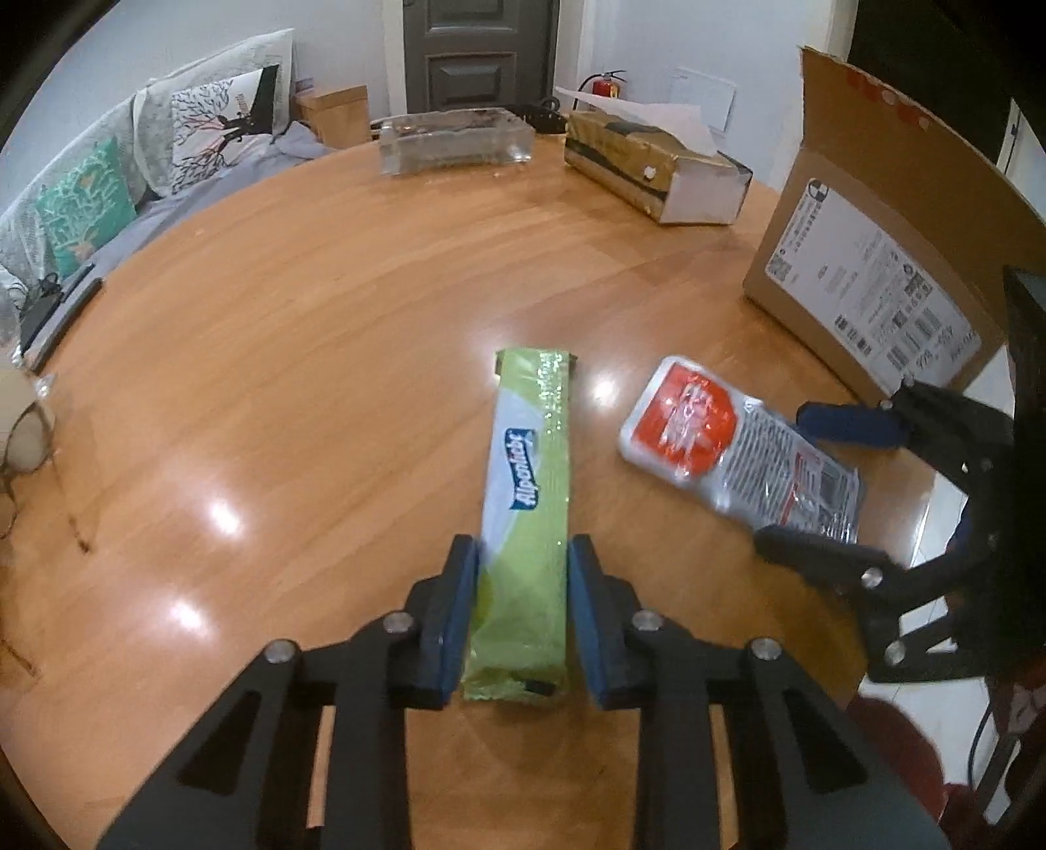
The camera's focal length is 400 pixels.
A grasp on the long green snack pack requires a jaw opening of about 0.027 m.
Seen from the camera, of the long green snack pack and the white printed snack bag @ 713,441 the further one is the white printed snack bag.
